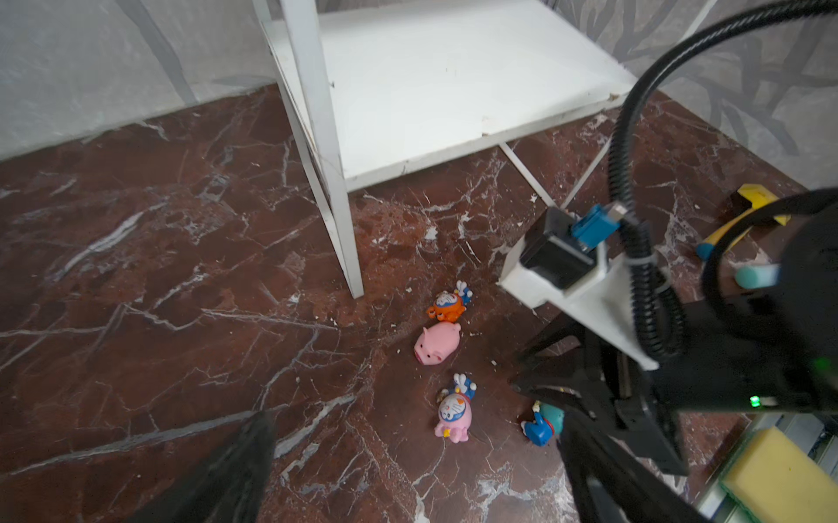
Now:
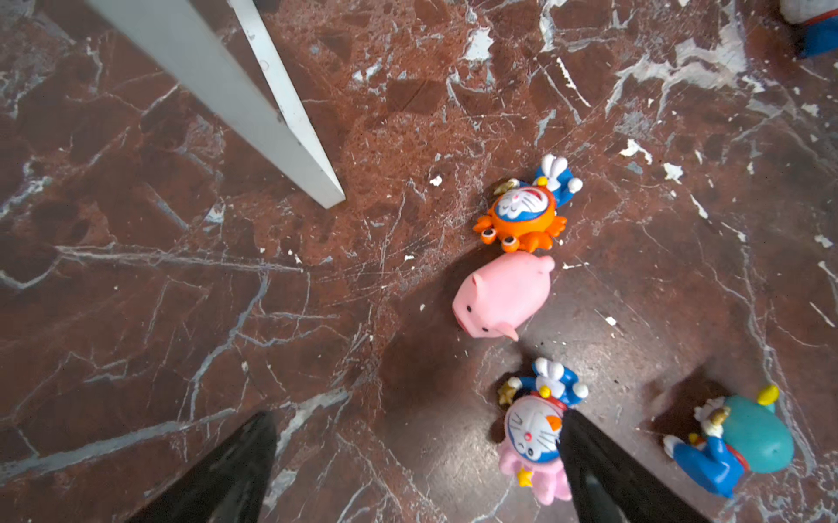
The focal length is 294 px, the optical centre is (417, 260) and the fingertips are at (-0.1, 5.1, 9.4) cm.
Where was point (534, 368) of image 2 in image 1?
[453, 380]
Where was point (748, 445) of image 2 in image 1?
[550, 416]
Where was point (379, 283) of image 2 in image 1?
[377, 338]
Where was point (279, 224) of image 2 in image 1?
[327, 305]
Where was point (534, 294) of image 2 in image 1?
[452, 340]
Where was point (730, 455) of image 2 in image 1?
[545, 423]
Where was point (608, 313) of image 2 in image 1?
[492, 359]
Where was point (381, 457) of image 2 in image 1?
[370, 436]
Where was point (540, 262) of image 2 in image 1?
[454, 325]
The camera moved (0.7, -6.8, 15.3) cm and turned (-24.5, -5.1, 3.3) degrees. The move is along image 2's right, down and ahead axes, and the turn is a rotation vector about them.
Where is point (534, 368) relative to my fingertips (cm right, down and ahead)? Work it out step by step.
Match in image 1: (453, 380)
Lens distortion: small
Without the rotation = (453, 380) rotated by (24.5, 5.1, -3.3) degrees = (480, 246)
Shift in y = 246 - 368 = -122 px
Pixels from centre = 246 - 260 = -14 px
Depth = (focal length * move down - pixels from centre * move ahead) / shift = (294 * (-6.8) - (-14) * 15.3) / (-122) = (-1999.2 - (-214.2)) / (-122) = -1785 / (-122) = 14.6 cm
Right of the camera ≈ 5.9 cm
Down from the camera ≈ 5.1 cm
From the fingertips = (right, down, depth) - fingertips = (5.9, 5.1, 14.6) - (-0.1, 5.1, 9.4) = (6.0, 0.0, 5.2) cm
Between the fingers? no
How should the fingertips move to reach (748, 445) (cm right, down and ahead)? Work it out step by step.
Match in image 1: (550, 416)
Lens distortion: small
Without the rotation = (550, 416) rotated by (24.5, 5.1, -3.3) degrees = (570, 273)
Shift in x = 570 - 748 = -178 px
Pixels from centre = 570 - 417 = 153 px
Depth = (focal length * move right - pixels from centre * move ahead) / shift = (294 * 0.7 - 153 * 15.3) / (-178) = (205.8 - 2340.9) / (-178) = -2135.1 / (-178) = 12.0 cm
Right of the camera ≈ 13.5 cm
Down from the camera ≈ 7.1 cm
From the fingertips = (right, down, depth) - fingertips = (13.5, 7.1, 12.0) - (-0.1, 5.1, 9.4) = (13.6, 2.0, 2.6) cm
Between the fingers? no
